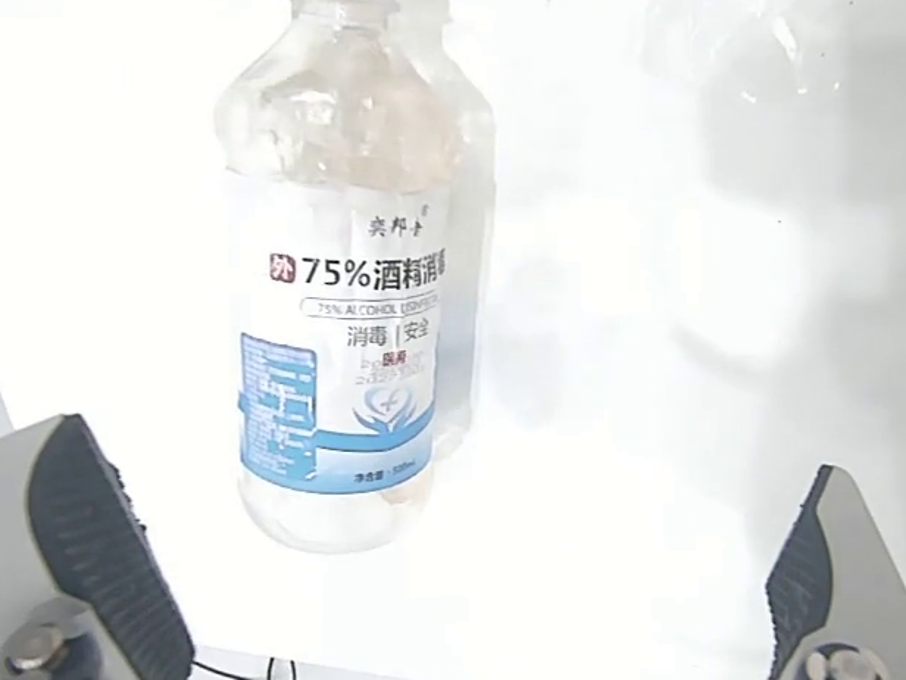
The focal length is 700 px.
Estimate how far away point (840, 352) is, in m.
0.215
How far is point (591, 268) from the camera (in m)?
0.226
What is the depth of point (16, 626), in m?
0.087
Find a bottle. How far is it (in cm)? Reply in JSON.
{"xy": [340, 143], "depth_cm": 17.8}
